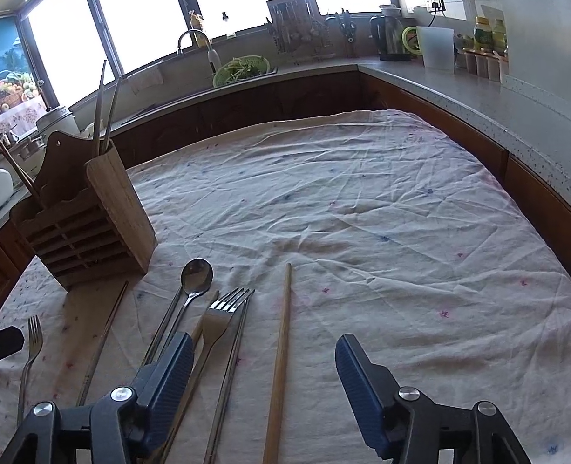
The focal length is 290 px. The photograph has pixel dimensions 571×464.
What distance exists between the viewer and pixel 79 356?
0.674 feet

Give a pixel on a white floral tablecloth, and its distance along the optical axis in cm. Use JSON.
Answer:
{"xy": [373, 233], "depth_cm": 26.3}

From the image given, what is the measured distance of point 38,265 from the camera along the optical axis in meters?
0.377

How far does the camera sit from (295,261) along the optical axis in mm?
255

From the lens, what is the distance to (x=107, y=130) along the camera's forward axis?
24.8cm

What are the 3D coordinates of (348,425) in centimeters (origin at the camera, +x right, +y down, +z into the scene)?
(3.9, 11.0, 13.5)

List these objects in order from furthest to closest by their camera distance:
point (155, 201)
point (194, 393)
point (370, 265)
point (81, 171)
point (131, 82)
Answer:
1. point (131, 82)
2. point (155, 201)
3. point (81, 171)
4. point (370, 265)
5. point (194, 393)

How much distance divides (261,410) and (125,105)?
6.616ft

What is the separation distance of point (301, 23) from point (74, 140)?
4.640ft

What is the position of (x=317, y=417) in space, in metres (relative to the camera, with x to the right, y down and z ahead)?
(0.021, 0.109, 0.144)

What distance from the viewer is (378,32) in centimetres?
97.6

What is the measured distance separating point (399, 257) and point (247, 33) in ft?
5.530

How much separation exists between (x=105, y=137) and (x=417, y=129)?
461mm

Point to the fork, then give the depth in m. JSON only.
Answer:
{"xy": [223, 317], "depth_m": 0.207}

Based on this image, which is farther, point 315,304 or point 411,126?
point 411,126

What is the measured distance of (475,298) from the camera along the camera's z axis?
0.592 feet

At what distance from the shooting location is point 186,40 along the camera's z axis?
4.779ft

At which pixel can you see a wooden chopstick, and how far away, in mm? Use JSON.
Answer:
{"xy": [279, 354], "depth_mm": 185}

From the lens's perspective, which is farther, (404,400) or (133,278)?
(133,278)

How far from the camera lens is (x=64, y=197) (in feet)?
0.819
